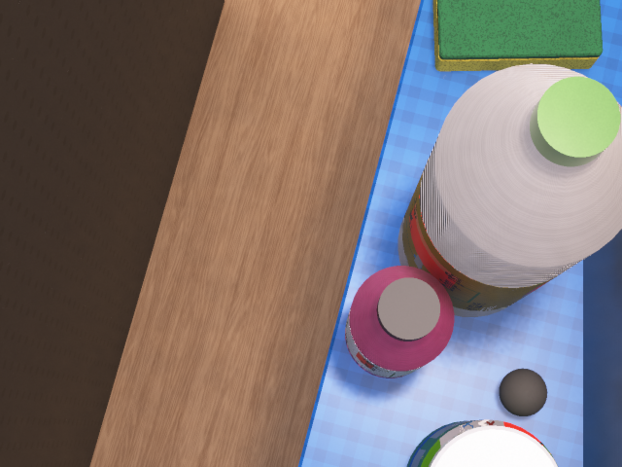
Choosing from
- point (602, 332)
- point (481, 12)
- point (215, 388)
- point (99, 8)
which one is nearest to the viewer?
point (602, 332)

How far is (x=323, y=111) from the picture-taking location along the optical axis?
1642 millimetres

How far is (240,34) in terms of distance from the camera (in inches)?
65.34

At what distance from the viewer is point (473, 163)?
19.23 inches

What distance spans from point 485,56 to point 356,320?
8.02 inches

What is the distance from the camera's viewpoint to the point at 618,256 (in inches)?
25.69

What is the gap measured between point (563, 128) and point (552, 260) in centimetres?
8.4

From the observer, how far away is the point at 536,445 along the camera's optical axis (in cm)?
61.4

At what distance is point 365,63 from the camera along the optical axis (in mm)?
1653

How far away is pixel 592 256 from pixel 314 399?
0.903 meters

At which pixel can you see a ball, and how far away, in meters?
(523, 392), 0.700 meters

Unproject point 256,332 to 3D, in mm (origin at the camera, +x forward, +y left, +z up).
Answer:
(1594, 72, -130)

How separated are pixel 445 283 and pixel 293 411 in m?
0.969

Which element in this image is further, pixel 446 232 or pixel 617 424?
pixel 617 424

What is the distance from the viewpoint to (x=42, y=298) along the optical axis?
3.603 feet

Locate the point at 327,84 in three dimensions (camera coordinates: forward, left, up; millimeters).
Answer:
(1648, -22, 204)

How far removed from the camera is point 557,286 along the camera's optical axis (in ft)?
2.421

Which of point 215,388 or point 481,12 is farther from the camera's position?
point 215,388
